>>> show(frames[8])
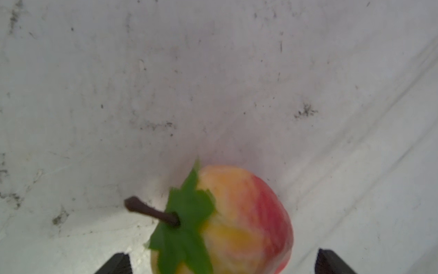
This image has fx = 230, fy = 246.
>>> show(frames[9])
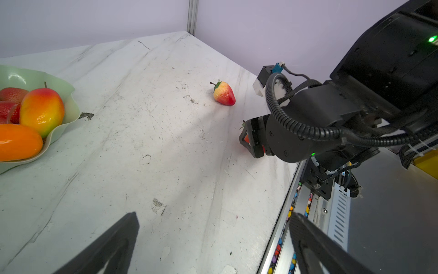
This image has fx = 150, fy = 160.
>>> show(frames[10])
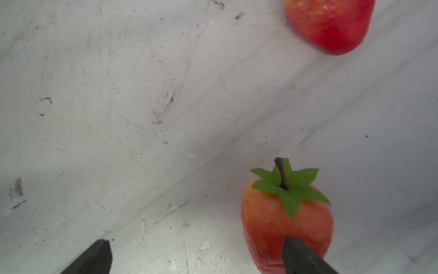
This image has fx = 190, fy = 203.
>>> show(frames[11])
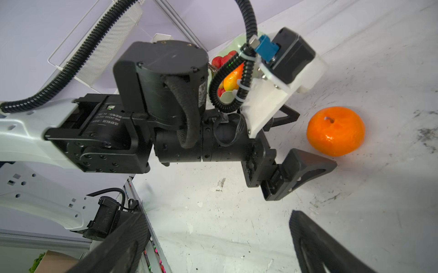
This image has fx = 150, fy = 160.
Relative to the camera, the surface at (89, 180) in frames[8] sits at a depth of 4.6 in.
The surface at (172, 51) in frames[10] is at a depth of 7.4 in.
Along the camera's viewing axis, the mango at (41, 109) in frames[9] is 9.3 in out.
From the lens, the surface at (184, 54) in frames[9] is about 24.3 in away.
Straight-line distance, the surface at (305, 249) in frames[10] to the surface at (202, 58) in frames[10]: 6.4 in.
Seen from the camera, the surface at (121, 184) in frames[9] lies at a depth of 10.7 in.
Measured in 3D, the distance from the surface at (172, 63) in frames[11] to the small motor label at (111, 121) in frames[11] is 3.7 in.
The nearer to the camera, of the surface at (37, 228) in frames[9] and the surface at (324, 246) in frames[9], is the surface at (324, 246) in frames[9].
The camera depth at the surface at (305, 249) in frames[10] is 3.3 in.
